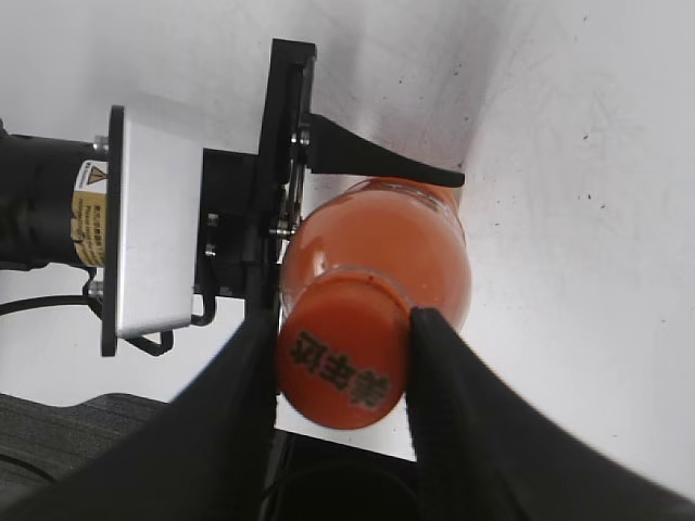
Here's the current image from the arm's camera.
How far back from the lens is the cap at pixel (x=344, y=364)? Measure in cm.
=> The cap at pixel (x=344, y=364) sits about 10.9 centimeters away.
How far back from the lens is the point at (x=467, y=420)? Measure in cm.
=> The point at (x=467, y=420) sits about 7.7 centimeters away.
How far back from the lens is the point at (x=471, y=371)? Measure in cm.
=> The point at (x=471, y=371) sits about 9.0 centimeters away.
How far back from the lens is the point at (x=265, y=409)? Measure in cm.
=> The point at (x=265, y=409) sits about 10.0 centimeters away.
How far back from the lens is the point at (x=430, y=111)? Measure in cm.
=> The point at (x=430, y=111) sits about 33.0 centimeters away.
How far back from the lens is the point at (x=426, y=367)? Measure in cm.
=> The point at (x=426, y=367) sits about 9.9 centimeters away.
